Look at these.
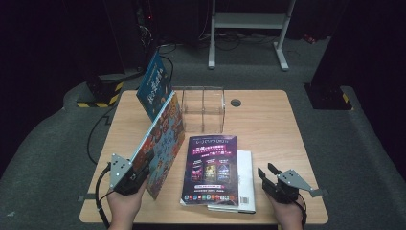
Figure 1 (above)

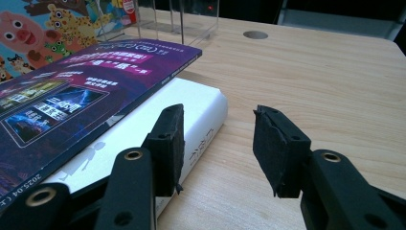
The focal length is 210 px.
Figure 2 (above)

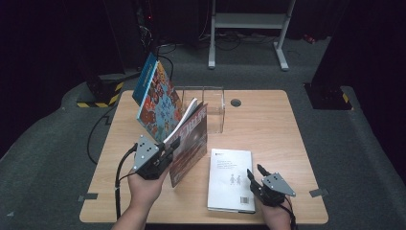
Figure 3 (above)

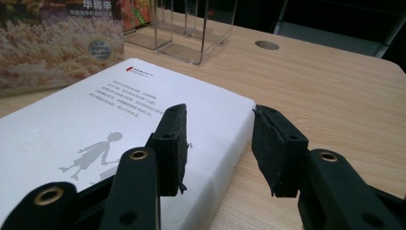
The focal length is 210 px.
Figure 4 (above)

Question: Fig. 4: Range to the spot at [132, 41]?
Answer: 35.5 cm

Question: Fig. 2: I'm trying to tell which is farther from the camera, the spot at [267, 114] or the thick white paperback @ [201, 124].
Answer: the thick white paperback @ [201, 124]

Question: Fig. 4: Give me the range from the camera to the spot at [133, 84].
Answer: 18.8 cm

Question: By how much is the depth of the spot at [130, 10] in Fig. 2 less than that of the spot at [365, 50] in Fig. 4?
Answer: 107.7 cm

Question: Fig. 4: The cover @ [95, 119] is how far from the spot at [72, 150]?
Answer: 2.9 cm

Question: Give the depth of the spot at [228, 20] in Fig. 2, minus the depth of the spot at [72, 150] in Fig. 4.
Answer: 36.6 cm

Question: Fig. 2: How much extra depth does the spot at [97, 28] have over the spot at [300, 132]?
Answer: 31.6 cm

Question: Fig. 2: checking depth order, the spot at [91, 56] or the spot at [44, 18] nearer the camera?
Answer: the spot at [91, 56]

